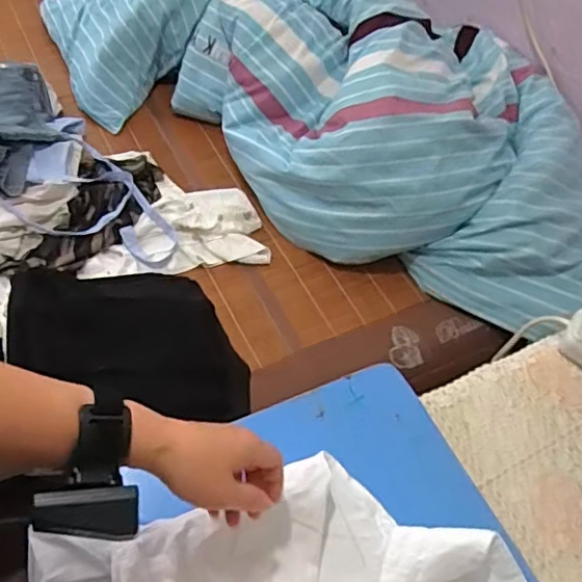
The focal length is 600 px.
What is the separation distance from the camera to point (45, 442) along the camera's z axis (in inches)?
14.95

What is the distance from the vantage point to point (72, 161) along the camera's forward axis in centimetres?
118.8

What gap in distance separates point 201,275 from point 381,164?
39.0 cm

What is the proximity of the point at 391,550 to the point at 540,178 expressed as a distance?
837mm

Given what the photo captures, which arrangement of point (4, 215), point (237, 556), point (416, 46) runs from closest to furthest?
point (237, 556) < point (4, 215) < point (416, 46)

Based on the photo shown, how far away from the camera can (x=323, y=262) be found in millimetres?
1205

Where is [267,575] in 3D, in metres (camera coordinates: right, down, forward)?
(-0.024, 0.244, 0.547)

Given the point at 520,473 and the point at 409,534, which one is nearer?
the point at 409,534

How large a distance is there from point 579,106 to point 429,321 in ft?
1.904

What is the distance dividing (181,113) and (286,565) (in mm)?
1081

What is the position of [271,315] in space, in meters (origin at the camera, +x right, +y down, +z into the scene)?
(-0.040, 0.043, 1.134)

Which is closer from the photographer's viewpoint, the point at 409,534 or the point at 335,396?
the point at 409,534

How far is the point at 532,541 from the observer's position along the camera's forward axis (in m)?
0.642

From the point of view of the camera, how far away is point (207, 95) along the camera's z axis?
1332mm

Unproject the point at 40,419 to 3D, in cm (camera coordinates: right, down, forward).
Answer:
(-16.4, 8.3, 37.9)

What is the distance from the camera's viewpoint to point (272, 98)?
123.3 centimetres

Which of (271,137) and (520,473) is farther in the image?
(271,137)

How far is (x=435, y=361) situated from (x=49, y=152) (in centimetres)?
85.4

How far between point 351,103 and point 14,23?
108.1cm

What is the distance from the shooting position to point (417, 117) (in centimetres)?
108.6

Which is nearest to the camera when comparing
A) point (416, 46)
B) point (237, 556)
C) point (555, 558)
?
point (237, 556)

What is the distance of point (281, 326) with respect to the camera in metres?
1.126

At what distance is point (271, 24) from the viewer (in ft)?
3.894
